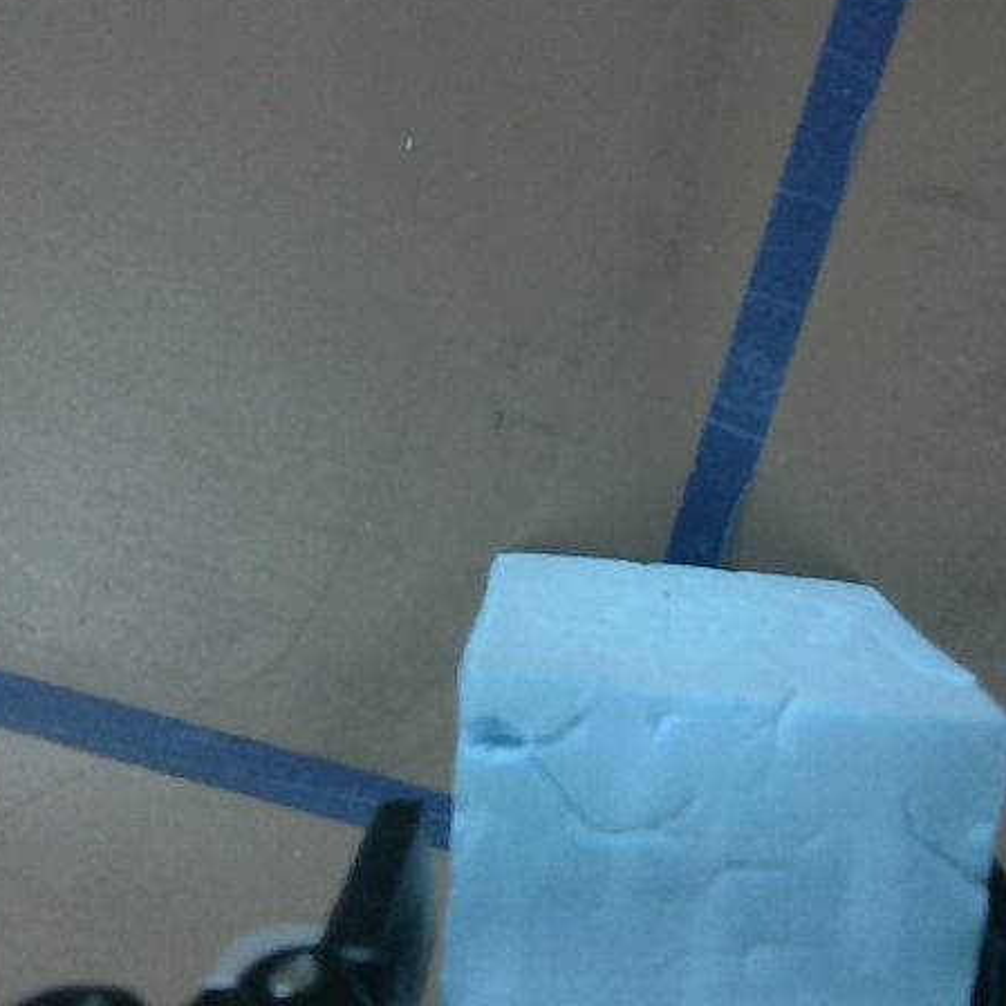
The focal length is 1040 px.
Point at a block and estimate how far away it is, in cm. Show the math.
Location: (729, 792)
Opposite edges: (458, 778), (1001, 808)
Size in the image = √((1001 - 458)² + (808 - 778)²) = 544 px
True size ≈ 5.7 cm
Depth = focal length × true size / size in the image = 1040 × 5.7 / 544 = 10.9 cm
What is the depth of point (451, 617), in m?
0.170
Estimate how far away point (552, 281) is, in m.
0.161
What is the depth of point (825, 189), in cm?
15.9
